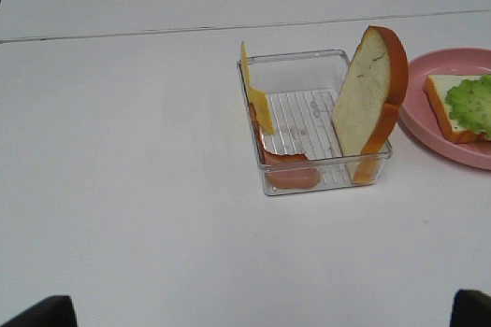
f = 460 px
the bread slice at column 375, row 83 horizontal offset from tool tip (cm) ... right by 11.1
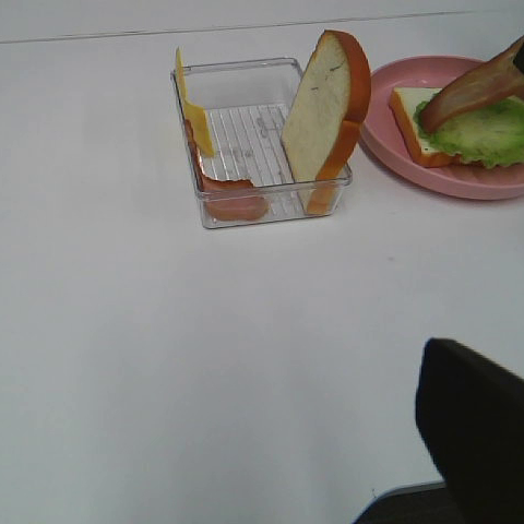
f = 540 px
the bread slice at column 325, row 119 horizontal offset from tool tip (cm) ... right by 10.8
